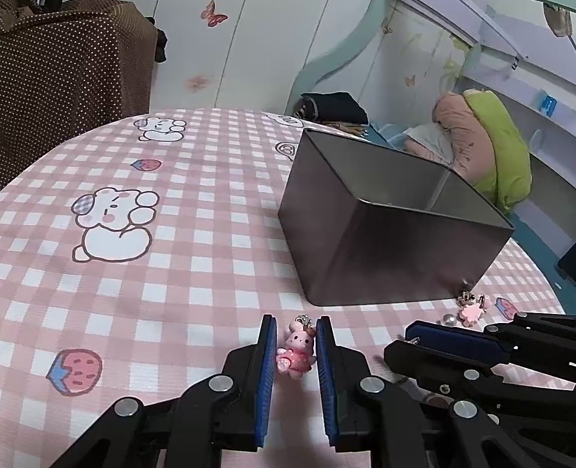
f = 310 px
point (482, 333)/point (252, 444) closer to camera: point (252, 444)
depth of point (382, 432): 6 centimeters
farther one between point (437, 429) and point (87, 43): point (87, 43)
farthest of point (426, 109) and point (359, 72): point (426, 109)
